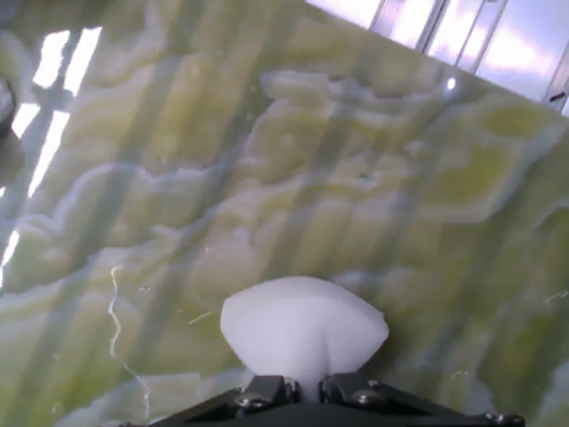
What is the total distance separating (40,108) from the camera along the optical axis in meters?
0.278

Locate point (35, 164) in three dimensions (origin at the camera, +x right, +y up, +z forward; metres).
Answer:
(-0.111, 0.022, 0.278)

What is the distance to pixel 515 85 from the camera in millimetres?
254

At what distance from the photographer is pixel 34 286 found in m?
0.280

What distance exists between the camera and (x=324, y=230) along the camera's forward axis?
0.866 feet

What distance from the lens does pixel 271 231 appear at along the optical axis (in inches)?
10.50

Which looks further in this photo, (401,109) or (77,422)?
(77,422)

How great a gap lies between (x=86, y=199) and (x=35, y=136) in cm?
3.6

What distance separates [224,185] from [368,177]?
2.49 inches

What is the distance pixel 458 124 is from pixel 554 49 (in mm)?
51

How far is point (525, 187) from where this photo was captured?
253mm

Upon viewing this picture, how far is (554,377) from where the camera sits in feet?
0.832

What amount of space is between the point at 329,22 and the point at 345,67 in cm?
2.1

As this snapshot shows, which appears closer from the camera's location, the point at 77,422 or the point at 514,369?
the point at 514,369

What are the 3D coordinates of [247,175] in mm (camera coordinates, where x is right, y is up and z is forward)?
(-16, 17, 267)

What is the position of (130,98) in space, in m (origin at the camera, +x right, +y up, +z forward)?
(-0.068, 0.051, 0.273)

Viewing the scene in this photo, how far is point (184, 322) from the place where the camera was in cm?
27.2

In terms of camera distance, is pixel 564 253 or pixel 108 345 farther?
pixel 108 345

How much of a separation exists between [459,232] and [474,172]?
2.7 centimetres

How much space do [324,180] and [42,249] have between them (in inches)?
5.11

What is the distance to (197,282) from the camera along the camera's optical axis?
271mm
